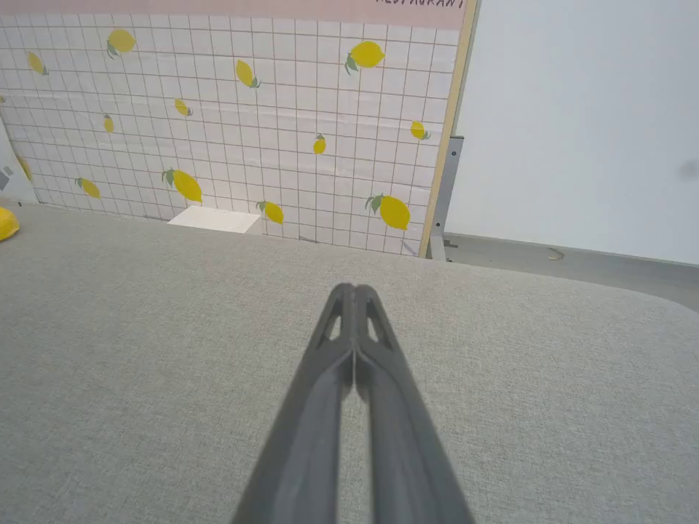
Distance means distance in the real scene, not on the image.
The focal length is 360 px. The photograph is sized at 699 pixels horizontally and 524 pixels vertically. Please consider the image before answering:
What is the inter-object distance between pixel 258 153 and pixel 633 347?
2.772 ft

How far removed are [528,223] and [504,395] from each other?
94.4 centimetres

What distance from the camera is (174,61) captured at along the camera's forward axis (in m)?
0.830

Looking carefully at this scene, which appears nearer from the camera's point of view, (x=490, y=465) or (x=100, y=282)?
(x=490, y=465)

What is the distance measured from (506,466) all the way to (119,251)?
0.438 metres

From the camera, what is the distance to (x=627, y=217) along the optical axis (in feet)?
3.399

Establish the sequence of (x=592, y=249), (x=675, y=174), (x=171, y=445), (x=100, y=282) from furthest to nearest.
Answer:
(x=592, y=249), (x=675, y=174), (x=100, y=282), (x=171, y=445)

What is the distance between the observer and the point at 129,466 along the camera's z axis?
21.5 centimetres

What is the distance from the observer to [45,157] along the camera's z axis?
1033 millimetres

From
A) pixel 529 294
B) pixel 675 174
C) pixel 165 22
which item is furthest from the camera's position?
pixel 675 174

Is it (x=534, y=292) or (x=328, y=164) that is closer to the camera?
(x=534, y=292)

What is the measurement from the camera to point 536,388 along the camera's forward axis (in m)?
0.289

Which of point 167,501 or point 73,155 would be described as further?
point 73,155

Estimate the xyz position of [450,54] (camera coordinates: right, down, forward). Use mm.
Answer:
(208, -427, 738)

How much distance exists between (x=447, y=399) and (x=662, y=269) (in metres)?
1.213

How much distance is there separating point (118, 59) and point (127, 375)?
91.6cm

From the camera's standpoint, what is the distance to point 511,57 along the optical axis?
884 millimetres

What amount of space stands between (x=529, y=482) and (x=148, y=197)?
113.5 cm

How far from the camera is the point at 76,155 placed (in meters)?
1.012

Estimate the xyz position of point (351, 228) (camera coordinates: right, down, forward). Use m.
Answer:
(0.005, -0.093, 0.985)

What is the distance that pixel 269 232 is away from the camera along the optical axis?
1.025 m

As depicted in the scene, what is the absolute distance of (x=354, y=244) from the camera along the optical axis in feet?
3.264

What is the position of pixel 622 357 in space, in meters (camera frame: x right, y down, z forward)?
(0.250, 0.088, 0.330)
